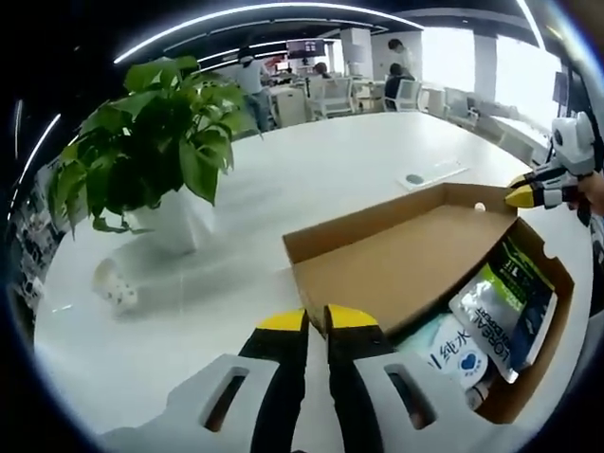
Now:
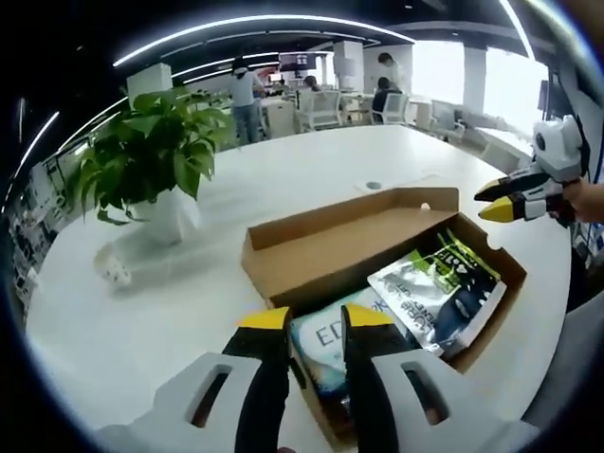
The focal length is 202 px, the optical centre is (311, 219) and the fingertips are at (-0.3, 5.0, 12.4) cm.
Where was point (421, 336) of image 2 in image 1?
[501, 363]
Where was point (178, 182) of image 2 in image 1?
[186, 180]
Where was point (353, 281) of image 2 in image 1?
[432, 308]
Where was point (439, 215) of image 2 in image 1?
[498, 219]
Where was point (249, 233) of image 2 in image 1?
[284, 242]
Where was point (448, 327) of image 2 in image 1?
[520, 348]
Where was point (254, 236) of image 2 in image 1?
[291, 245]
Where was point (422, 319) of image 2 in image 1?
[501, 345]
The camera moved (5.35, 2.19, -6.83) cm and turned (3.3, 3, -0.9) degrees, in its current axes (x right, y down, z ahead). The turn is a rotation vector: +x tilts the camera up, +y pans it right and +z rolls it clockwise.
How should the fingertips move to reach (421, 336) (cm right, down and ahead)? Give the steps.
Match in image 1: (501, 363)
Lens distortion: too large to triangulate
Depth by eye ≈ 14.5 cm
Right of the camera ≈ 10.3 cm
Down from the camera ≈ 11.0 cm
Offset = (right, down, depth) − fingertips = (10.3, 11.0, 14.5) − (-0.3, 5.0, 12.4) = (10.6, 6.0, 2.1) cm
If I closed now, would that point be between the fingertips? no
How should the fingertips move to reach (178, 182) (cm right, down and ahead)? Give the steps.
Match in image 1: (186, 180)
Lens distortion: too large to triangulate
Depth by eye ≈ 22.9 cm
Right of the camera ≈ -18.1 cm
Down from the camera ≈ -5.1 cm
Offset = (right, down, depth) − fingertips = (-18.1, -5.1, 22.9) − (-0.3, 5.0, 12.4) = (-17.8, -10.1, 10.5) cm
If I closed now, would that point be between the fingertips? no
